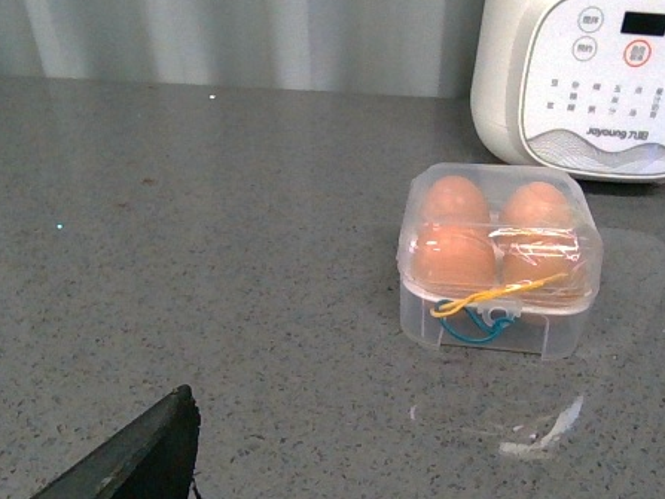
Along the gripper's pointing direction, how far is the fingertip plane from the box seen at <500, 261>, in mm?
175 millimetres along the approach axis.
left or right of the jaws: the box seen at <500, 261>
Confirmed: right.
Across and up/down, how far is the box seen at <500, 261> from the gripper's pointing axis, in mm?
Move the gripper 46 millimetres right and 64 millimetres down.
